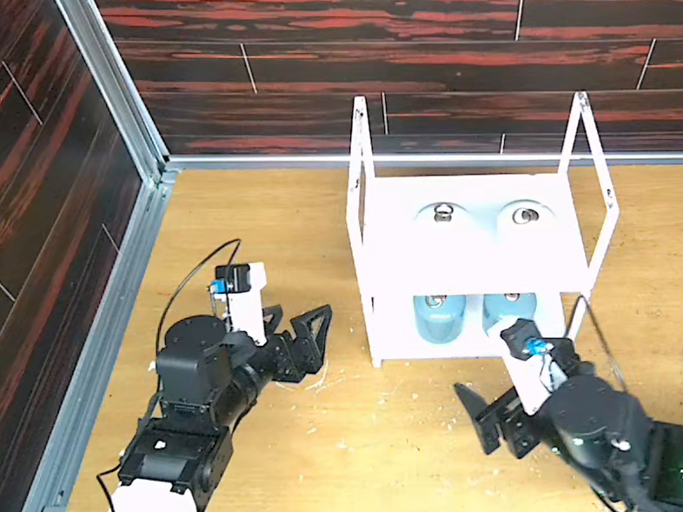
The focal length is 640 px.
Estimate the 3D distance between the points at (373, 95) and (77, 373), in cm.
66.4
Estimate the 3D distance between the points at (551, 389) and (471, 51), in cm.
62.8
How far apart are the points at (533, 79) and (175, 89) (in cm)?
62.9
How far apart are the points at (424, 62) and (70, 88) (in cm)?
55.6
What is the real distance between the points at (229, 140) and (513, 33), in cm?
58.4
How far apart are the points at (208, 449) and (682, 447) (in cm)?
42.0
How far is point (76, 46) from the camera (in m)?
1.013
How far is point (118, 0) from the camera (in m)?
0.996
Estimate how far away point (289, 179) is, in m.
1.226
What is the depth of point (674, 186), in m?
1.189
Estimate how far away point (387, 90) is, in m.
1.133
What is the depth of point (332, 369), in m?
0.959
